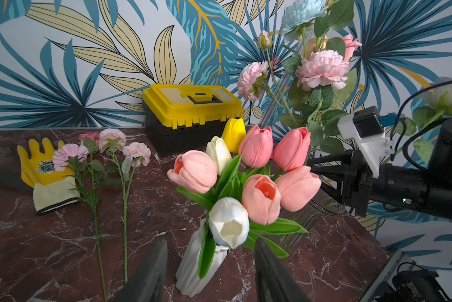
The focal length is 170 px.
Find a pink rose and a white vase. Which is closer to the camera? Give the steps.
Pink rose: at (248, 77), depth: about 34.3 cm
White vase: at (189, 285), depth: about 30.8 cm
Comparison: 30.8 < 34.3
Closer to the camera: white vase
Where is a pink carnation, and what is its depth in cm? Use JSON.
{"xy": [321, 70], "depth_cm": 27.1}
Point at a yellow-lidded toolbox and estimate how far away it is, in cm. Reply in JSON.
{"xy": [188, 111], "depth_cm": 52.8}
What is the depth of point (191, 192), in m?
0.162
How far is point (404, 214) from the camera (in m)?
0.596
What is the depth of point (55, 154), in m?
0.416
